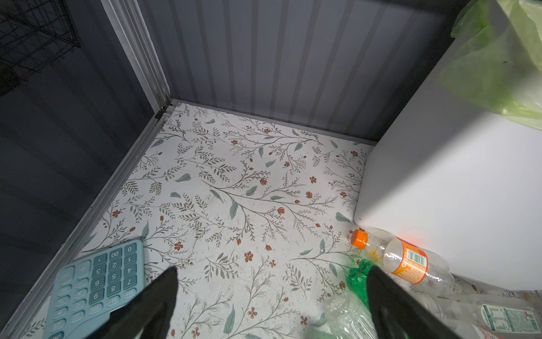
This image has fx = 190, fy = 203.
Which is nearer in depth, the spot at pixel column 430, row 99 or the spot at pixel column 364, row 265?
Answer: spot at pixel column 430, row 99
Find the depth of the spot at pixel column 447, row 99. Measure in metres.
Answer: 0.233
Camera distance of the spot at pixel column 355, row 37, in metres?
Answer: 0.371
State how much farther from the camera the spot at pixel column 52, row 234 is than the spot at pixel column 52, row 327. Measure in metres.
Answer: 0.092
Find the real distance, not the image one, between the spot at pixel column 447, row 99 and the spot at pixel column 52, row 327. Measure in metres.
Answer: 0.580
Any idea how far the spot at pixel column 332, row 234 is from the spot at pixel column 430, row 99, in metres?
Answer: 0.267
